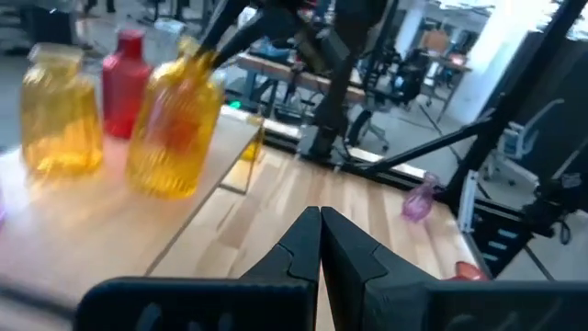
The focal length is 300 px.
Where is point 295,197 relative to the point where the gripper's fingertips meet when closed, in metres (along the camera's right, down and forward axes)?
(-0.011, 0.042, 0.520)

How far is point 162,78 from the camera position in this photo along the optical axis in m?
0.24

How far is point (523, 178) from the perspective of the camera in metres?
3.65

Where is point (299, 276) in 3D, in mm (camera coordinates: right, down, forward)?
(1, 21, 59)

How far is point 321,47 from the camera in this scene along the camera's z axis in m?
0.27

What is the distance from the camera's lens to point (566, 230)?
0.78 metres

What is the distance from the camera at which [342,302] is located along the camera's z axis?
7.6 cm

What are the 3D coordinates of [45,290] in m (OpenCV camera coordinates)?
(-0.164, 0.079, 0.192)

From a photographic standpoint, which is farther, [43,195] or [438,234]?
[438,234]

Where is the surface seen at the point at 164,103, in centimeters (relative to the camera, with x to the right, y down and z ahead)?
(-10.5, -5.2, 23.7)

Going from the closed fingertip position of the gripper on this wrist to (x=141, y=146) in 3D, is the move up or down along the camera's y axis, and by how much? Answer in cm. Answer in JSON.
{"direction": "up", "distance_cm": 3.8}

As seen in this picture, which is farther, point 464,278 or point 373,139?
point 373,139

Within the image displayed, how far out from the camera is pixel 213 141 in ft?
1.41

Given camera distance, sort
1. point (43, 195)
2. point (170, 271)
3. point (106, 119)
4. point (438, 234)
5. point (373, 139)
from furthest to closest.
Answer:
point (373, 139), point (438, 234), point (170, 271), point (106, 119), point (43, 195)

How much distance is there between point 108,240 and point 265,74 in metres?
1.64

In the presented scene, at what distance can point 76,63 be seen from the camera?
0.25 m

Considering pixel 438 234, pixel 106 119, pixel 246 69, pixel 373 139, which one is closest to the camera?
pixel 106 119

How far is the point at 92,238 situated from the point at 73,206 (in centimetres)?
4.5

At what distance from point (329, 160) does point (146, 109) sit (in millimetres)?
574

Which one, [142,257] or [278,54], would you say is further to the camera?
[278,54]

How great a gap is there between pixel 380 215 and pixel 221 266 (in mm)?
373

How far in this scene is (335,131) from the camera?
75.3 centimetres

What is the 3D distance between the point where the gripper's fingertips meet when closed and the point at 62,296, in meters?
0.19

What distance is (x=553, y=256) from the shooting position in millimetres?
2372

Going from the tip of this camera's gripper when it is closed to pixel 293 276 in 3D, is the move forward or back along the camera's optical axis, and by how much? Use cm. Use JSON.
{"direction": "back", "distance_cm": 5.0}

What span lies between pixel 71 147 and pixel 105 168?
5.1 centimetres

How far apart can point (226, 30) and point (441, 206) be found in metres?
0.72
